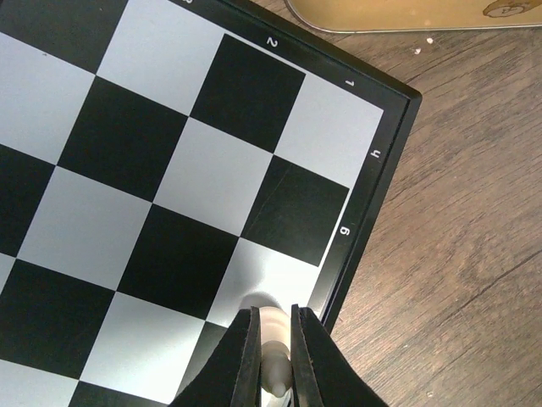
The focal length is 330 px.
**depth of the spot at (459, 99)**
15 cm

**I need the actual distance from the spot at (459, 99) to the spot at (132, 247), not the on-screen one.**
15 cm

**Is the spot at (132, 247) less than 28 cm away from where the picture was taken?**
yes

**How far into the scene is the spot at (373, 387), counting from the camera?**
15 cm

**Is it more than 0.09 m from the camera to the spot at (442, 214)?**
yes

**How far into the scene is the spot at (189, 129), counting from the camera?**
11 cm

